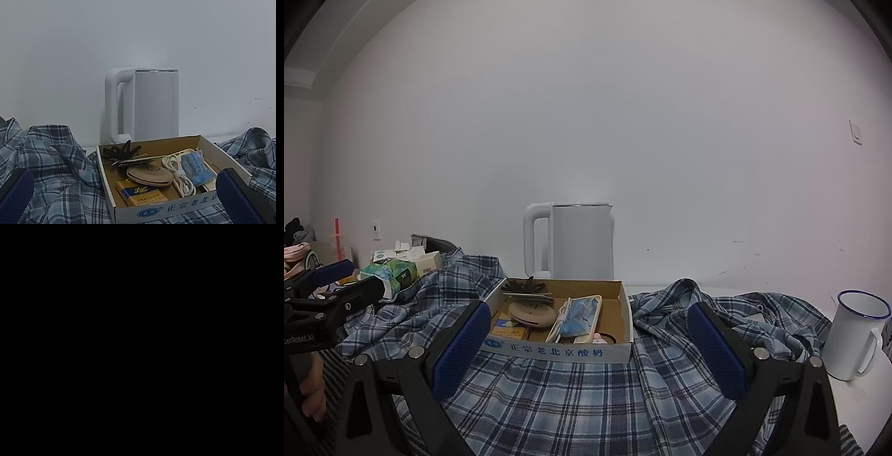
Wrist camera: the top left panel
distance between the shallow cardboard box near x=154, y=213 and the white kettle near x=144, y=105 ... 9.8 inches
distance between the spot at x=261, y=152 and the spot at x=165, y=53 ... 14.2 inches
distance between the spot at x=152, y=116 and the spot at x=81, y=183 ... 8.4 inches
distance between the spot at x=269, y=6 and the spot at x=112, y=100 ... 26.3 inches
